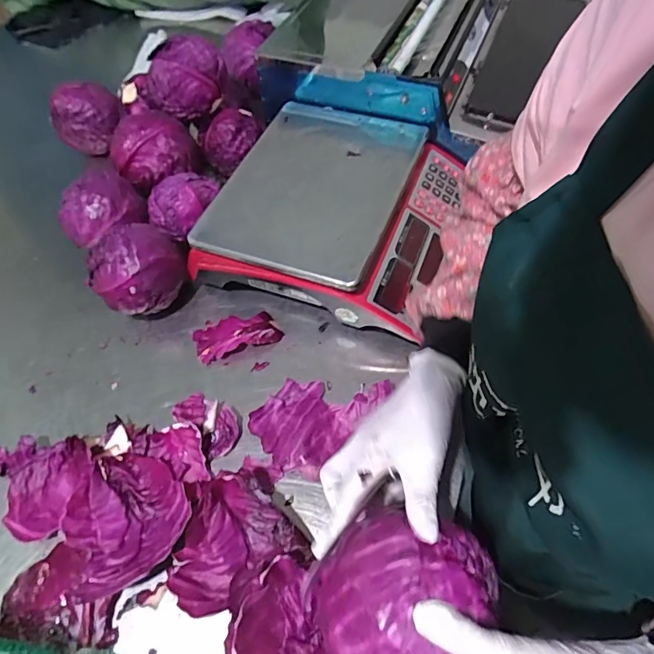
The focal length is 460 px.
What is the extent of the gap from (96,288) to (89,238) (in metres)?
0.10

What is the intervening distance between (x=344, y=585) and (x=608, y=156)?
1.064 ft

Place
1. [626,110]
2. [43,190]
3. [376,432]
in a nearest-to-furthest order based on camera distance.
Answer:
[626,110]
[376,432]
[43,190]

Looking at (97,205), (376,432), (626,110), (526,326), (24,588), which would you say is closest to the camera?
(626,110)

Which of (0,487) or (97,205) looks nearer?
(0,487)

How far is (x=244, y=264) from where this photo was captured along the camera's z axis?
0.55 m

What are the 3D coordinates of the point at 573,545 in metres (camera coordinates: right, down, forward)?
(0.156, 0.139, 0.294)

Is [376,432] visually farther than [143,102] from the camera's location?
No

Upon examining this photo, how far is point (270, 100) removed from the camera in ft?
2.42

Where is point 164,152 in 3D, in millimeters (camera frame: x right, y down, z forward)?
(-231, -248, 659)

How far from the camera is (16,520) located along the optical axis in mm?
478

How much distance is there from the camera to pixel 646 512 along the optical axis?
23.3 cm

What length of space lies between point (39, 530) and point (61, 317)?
0.29 meters

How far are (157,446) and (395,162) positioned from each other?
0.45 metres

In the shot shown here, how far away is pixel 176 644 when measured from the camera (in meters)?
0.42

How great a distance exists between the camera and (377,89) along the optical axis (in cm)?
63.0

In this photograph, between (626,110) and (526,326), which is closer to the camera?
(626,110)

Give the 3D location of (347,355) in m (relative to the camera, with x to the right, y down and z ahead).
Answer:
(0.026, 0.036, 0.585)

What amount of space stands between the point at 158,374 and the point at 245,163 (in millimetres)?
294

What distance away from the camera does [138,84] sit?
722mm

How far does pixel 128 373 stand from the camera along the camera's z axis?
58.1 centimetres

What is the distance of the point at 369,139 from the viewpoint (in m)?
0.63

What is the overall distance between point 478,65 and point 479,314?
58.3 centimetres
